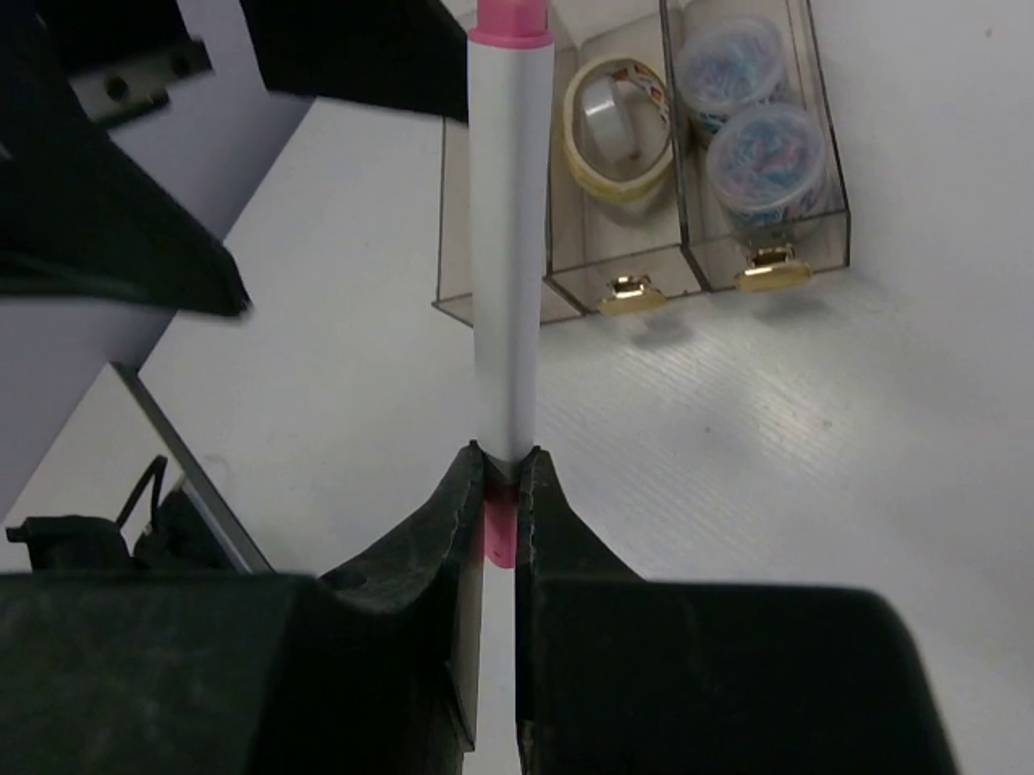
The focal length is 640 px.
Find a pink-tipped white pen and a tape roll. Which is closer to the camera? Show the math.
Pink-tipped white pen: pixel (511, 41), depth: about 8.5 cm
Tape roll: pixel (619, 68), depth: about 41.6 cm
Comparison: 8.5 < 41.6
Closer: pink-tipped white pen
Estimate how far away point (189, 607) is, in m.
0.033
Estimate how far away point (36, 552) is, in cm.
38.8
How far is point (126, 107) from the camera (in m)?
0.161
